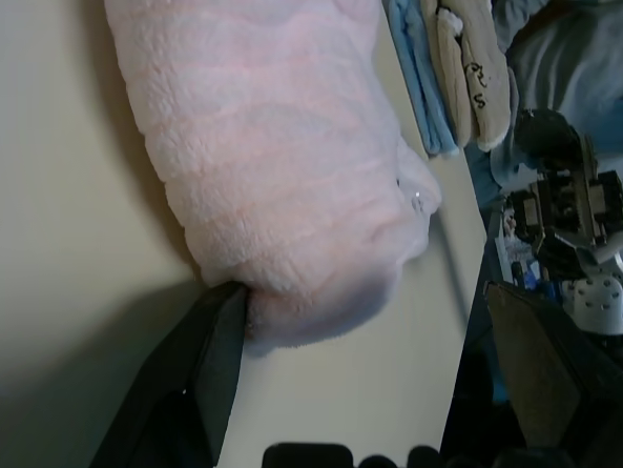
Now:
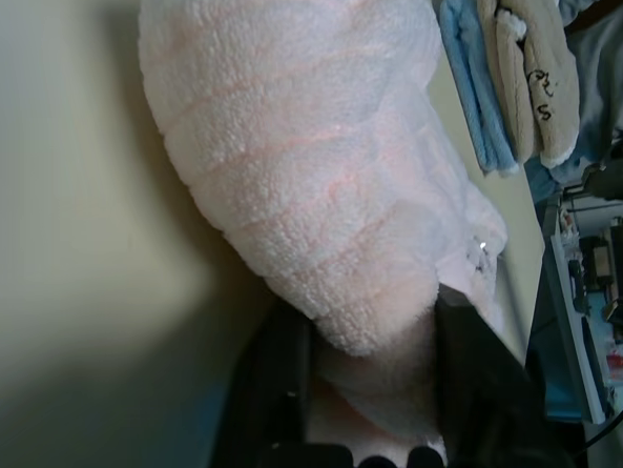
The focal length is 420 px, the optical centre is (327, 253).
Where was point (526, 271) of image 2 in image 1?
[469, 252]
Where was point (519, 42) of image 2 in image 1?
[457, 37]
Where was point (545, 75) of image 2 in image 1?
[480, 67]
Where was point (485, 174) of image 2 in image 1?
[430, 157]
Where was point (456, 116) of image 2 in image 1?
[403, 101]
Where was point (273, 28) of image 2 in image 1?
out of view
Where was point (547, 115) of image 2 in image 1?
[482, 103]
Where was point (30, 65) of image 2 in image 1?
out of view
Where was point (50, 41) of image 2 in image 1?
out of view
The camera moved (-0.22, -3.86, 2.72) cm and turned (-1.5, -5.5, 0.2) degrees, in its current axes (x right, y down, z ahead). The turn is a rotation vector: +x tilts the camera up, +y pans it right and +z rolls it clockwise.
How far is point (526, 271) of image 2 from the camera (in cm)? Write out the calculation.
Same point in image 1: (469, 252)
Lens distortion: small
Without the rotation = (469, 252) rotated by (1.5, 5.5, -0.2) degrees = (516, 240)
Disparity in y = 240 - 271 = -31 px
Pixels from centre = 240 - 253 = -13 px
Depth = (focal length · move down - pixels from centre · move ahead) / disparity = (420 · (-3.86) - (-13) · 2.72) / (-31) = (-1621.2 - (-35.36)) / (-31) = -1585.84 / (-31) = 51.2 cm
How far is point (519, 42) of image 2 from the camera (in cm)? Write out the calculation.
Same point in image 1: (457, 37)
Lens distortion: small
Without the rotation = (457, 37) rotated by (1.5, 5.5, -0.2) degrees = (504, 14)
Disparity in y = 14 - 42 = -28 px
Pixels from centre = 14 - 253 = -239 px
Depth = (focal length · move down - pixels from centre · move ahead) / disparity = (420 · (-3.86) - (-239) · 2.72) / (-28) = (-1621.2 - (-650.08)) / (-28) = -971.12 / (-28) = 34.7 cm
